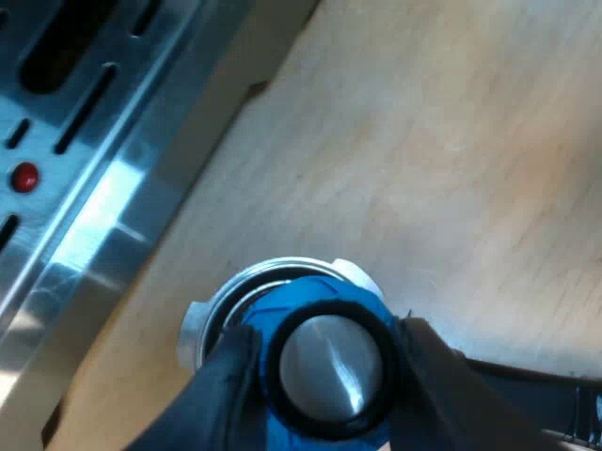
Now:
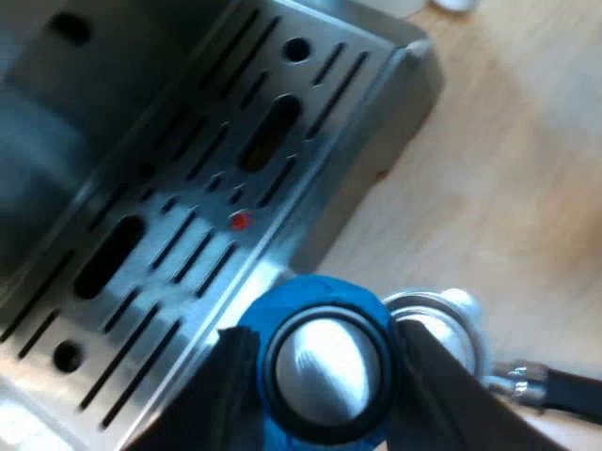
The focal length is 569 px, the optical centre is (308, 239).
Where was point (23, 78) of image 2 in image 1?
out of view
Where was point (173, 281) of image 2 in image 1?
out of view
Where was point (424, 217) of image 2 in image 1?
[320, 148]
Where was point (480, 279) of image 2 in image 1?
[395, 234]
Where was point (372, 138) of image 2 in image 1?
[235, 33]
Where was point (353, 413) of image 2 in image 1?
moved
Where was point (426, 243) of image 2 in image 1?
[324, 186]
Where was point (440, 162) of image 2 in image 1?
[340, 65]
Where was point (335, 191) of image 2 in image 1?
[181, 120]
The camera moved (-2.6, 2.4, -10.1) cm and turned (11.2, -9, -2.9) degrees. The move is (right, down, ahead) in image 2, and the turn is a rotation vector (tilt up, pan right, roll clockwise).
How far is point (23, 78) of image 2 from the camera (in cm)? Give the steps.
Match in image 1: out of view, so can't triangulate
Depth by eye ≈ 26.8 cm
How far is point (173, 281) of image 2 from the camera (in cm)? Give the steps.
Match in image 1: out of view, so can't triangulate
Depth by eye ≈ 30.1 cm
